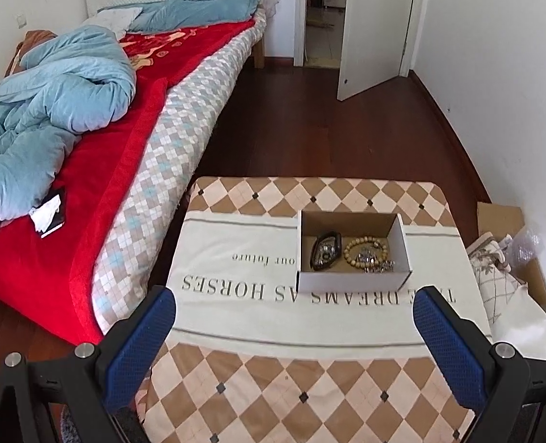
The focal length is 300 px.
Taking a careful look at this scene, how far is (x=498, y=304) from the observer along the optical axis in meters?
0.666

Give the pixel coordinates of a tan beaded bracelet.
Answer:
[366,249]

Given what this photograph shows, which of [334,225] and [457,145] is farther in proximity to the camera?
[457,145]

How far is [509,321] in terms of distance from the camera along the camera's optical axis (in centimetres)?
62.3

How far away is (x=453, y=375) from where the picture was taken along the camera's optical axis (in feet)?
0.237

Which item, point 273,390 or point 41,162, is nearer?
point 273,390

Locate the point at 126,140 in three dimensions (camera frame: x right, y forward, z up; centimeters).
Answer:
(-38.7, 68.5, 20.5)

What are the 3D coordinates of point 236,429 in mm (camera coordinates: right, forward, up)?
(-57, 347, -301)

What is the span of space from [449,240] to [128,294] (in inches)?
25.42

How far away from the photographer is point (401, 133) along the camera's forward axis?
154.3 centimetres

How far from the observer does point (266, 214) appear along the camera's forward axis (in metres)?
0.597

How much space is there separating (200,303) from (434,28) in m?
2.174

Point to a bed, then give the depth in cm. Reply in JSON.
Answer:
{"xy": [65, 174], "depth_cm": 62.3}

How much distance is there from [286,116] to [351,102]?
18.36 inches

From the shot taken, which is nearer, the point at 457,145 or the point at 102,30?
the point at 102,30

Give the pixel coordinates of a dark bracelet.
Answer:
(325, 251)

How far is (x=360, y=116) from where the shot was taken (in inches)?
64.90

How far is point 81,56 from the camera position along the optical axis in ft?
2.512

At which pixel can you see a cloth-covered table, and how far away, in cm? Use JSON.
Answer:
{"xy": [315, 365], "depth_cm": 40.8}

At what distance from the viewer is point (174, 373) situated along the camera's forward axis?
1.310 ft

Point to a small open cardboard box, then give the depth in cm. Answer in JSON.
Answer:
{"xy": [352, 279], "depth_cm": 44.1}

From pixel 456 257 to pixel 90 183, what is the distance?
2.660 feet
